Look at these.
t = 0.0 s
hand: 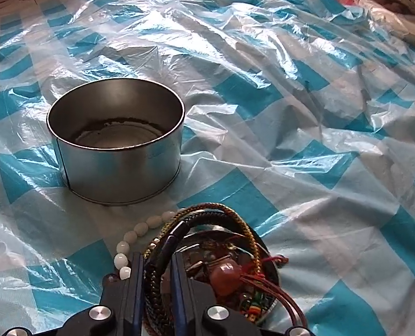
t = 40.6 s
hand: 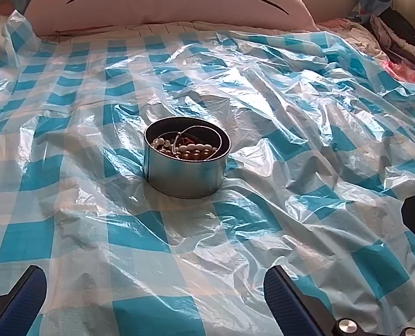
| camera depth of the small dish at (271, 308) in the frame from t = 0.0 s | 12.1 centimeters |
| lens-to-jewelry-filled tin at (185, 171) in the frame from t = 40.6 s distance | 27.3 centimeters |
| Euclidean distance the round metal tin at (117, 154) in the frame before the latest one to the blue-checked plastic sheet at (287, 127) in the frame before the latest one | 16.9 centimeters |
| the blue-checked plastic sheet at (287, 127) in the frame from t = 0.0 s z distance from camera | 25.3 centimeters |
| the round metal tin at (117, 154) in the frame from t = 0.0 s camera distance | 14.8 centimeters |
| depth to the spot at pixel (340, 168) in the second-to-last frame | 20.8 centimeters |
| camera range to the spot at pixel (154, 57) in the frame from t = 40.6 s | 66.1 centimeters |
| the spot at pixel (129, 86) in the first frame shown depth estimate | 21.5 centimeters |
